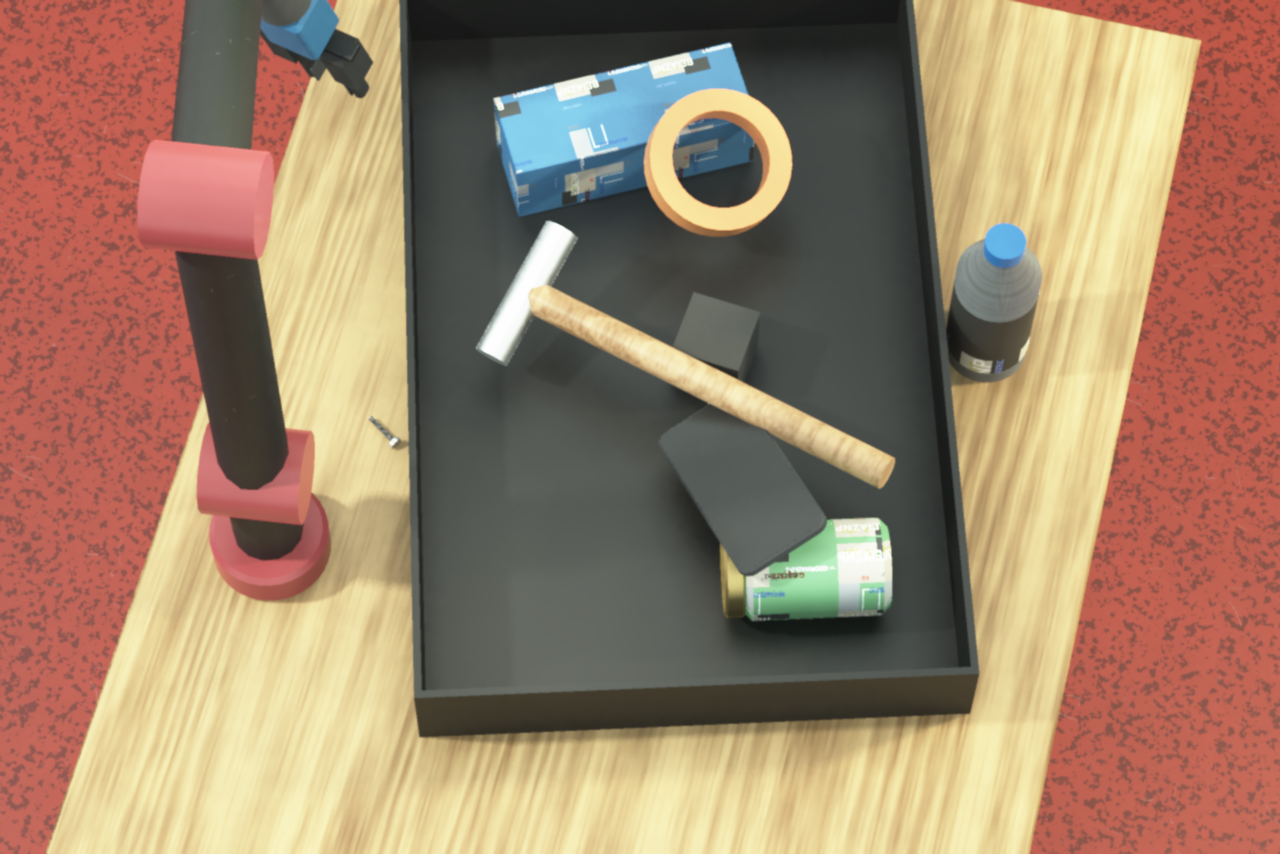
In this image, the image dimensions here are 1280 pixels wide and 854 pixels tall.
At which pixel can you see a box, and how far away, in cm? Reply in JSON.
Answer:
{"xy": [613, 129], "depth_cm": 272.2}

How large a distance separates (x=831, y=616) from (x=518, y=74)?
1.758 ft

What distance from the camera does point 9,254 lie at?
3742mm

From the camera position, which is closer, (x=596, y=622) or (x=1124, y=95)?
(x=596, y=622)

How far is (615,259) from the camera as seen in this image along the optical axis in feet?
9.012

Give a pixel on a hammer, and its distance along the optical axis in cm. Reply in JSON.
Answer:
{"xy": [661, 360], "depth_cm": 261.9}

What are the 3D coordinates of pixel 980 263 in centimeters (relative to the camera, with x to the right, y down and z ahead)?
(24.8, -11.9, 259.2)

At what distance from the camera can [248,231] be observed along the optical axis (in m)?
2.178

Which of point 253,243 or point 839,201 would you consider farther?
point 839,201

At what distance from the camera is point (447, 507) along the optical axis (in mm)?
2651

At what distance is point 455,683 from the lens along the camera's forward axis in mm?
2588

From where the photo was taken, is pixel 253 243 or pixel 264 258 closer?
pixel 253 243

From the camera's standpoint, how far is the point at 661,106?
2731 millimetres

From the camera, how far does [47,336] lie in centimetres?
369.8

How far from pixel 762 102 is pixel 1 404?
1161mm

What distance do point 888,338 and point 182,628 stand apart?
578 millimetres

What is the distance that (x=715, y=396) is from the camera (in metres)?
2.606

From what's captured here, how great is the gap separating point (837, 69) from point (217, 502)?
0.652 metres

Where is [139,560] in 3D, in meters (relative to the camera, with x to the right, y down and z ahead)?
(-0.505, 0.135, 3.584)
